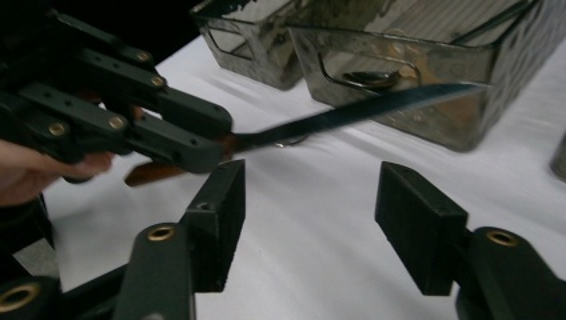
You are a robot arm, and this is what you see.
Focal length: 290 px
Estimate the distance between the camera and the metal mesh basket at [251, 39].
11.0 inches
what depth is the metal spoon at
7.8 inches
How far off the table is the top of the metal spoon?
2.0 inches
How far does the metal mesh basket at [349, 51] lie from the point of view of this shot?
7.8 inches
